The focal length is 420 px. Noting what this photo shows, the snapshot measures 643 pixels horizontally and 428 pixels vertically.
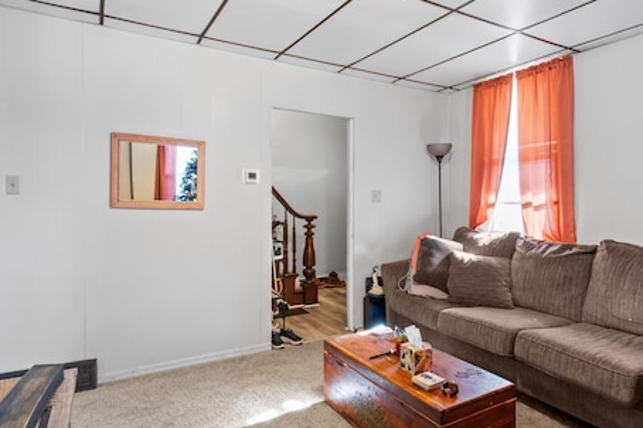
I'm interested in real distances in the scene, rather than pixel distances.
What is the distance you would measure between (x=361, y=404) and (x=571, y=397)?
112 cm

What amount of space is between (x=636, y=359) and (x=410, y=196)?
2553mm

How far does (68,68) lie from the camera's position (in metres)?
2.78

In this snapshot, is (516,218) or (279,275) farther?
(279,275)

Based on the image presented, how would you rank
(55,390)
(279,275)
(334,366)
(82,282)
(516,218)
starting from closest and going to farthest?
(55,390) → (334,366) → (82,282) → (516,218) → (279,275)

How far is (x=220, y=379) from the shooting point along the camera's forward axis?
9.53 ft

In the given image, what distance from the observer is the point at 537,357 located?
7.31 feet

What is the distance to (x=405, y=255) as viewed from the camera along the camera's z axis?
4.26 m

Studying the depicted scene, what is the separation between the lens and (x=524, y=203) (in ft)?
11.6

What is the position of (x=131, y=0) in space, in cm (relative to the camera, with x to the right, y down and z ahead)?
(-111, -125, 247)

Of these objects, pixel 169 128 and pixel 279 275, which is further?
pixel 279 275

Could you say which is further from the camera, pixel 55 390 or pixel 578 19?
pixel 578 19

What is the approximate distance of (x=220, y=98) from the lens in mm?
3270

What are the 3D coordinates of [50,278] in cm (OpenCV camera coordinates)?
(-175, 42, 275)

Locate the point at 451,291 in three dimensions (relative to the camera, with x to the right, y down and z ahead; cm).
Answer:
(99, 59, 314)

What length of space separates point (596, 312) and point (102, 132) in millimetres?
3425

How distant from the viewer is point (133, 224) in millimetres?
2988

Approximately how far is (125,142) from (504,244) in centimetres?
297

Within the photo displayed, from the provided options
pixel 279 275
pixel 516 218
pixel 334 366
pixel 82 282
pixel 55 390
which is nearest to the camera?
pixel 55 390

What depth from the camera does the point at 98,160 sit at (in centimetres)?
287

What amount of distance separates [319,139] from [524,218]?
143 inches

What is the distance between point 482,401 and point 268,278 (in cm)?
210

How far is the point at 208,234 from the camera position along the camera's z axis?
3.25m
